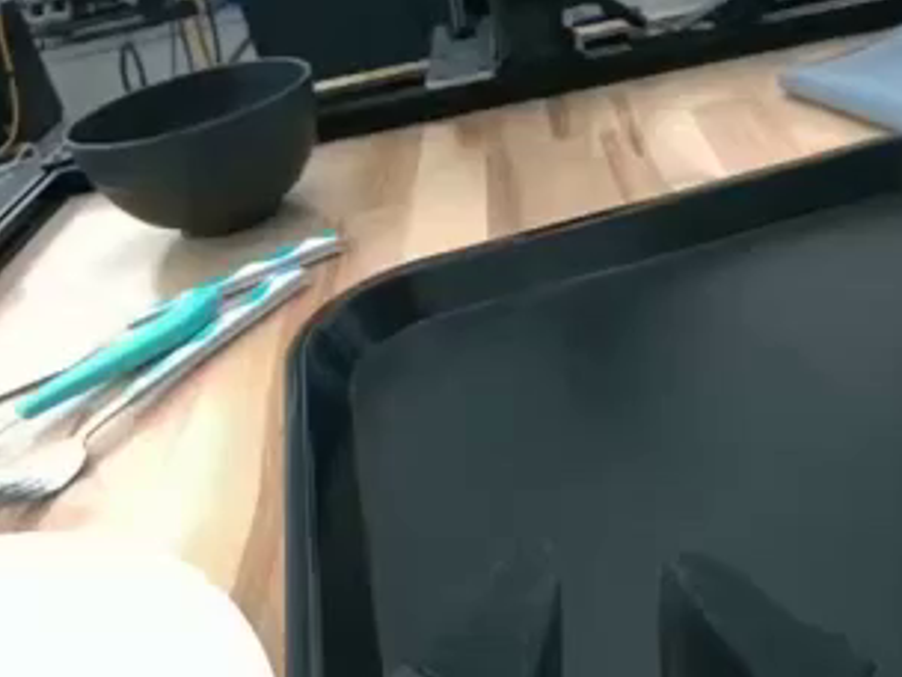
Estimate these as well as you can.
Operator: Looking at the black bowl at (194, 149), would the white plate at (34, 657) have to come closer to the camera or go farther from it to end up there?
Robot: farther
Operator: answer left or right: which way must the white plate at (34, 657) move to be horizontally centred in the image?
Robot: right
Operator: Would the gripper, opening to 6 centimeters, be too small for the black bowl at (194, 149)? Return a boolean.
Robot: true
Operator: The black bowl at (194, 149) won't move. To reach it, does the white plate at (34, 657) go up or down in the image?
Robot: up
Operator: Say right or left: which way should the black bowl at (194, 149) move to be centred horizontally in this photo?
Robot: right
